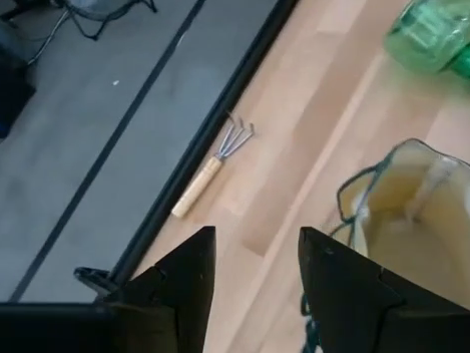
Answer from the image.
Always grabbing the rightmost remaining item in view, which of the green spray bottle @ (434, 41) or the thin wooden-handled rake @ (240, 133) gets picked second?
the thin wooden-handled rake
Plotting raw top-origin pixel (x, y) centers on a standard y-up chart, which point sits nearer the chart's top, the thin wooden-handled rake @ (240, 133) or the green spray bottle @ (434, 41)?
the thin wooden-handled rake
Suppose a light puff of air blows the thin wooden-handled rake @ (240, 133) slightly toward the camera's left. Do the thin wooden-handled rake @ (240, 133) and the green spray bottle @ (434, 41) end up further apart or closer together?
further apart
